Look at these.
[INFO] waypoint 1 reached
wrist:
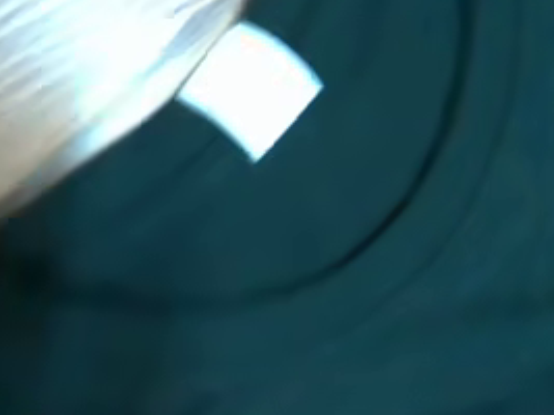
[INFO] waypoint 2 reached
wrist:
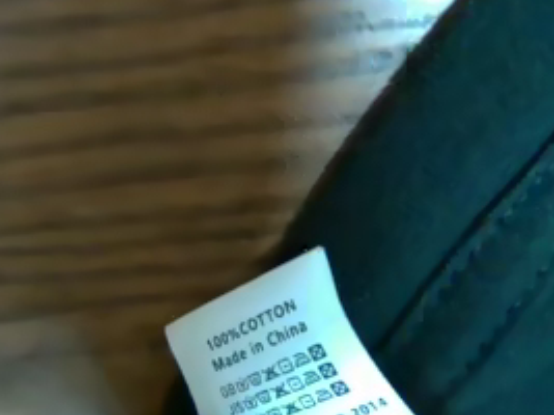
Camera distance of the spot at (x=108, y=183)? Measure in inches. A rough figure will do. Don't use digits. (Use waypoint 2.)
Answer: three inches
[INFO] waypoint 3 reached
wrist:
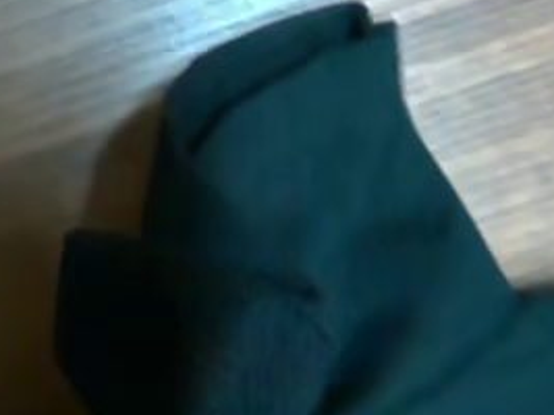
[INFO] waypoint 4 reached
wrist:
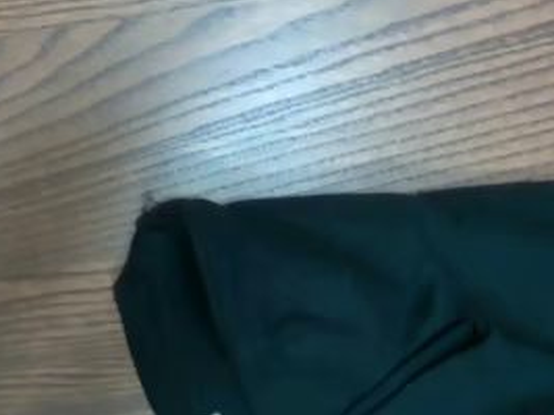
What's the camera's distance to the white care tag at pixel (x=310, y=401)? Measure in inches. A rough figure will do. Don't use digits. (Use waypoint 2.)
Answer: three inches
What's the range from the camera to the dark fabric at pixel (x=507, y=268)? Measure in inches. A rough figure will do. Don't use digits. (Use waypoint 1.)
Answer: ten inches
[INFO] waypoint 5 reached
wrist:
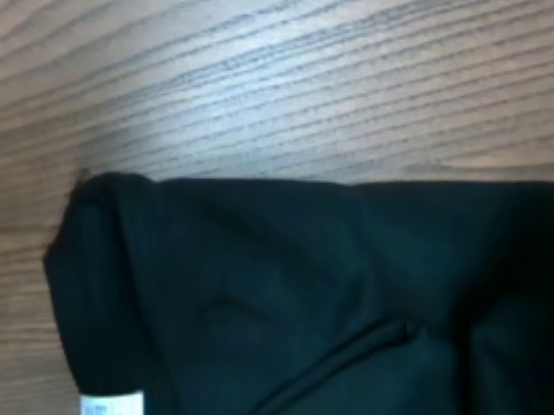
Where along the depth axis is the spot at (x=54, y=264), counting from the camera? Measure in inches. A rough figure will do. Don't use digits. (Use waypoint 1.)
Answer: eight inches
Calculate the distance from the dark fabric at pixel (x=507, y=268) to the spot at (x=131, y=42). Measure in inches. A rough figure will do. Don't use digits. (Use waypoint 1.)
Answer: six inches
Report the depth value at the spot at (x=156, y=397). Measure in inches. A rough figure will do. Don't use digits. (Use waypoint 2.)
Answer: four inches
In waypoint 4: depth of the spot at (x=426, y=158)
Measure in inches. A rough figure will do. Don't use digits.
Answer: fourteen inches
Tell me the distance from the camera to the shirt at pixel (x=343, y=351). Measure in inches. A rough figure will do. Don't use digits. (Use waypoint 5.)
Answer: fourteen inches
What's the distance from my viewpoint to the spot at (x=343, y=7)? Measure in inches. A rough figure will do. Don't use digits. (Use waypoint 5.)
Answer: fourteen inches
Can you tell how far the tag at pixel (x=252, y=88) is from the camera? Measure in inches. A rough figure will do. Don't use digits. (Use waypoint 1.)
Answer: eight inches
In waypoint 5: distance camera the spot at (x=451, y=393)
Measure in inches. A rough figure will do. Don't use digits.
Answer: fourteen inches
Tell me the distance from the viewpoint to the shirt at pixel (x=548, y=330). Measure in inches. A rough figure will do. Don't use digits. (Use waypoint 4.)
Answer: fifteen inches
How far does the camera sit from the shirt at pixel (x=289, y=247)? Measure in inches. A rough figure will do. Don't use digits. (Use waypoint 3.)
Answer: seven inches
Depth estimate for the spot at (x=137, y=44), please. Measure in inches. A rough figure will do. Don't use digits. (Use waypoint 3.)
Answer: six inches
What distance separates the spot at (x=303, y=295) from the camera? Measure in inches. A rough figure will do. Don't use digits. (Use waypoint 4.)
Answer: fourteen inches
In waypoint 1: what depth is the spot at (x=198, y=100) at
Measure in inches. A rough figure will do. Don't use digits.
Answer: eight inches
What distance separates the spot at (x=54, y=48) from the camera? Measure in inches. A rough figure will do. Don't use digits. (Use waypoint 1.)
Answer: eight inches
